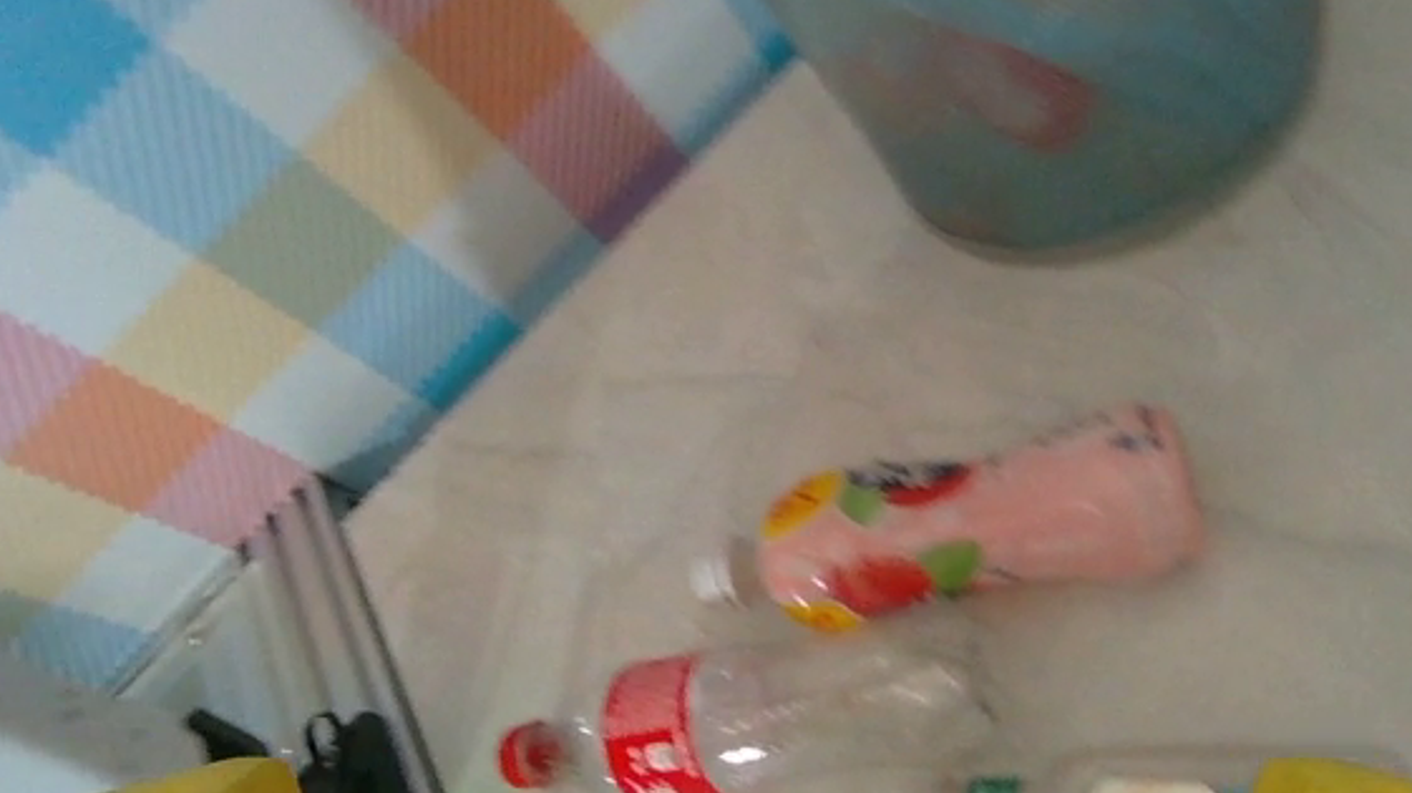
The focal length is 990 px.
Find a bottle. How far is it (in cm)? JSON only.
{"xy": [1091, 499], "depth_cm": 35.5}
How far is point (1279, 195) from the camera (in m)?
0.433
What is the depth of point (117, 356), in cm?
59.2
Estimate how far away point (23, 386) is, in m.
0.573
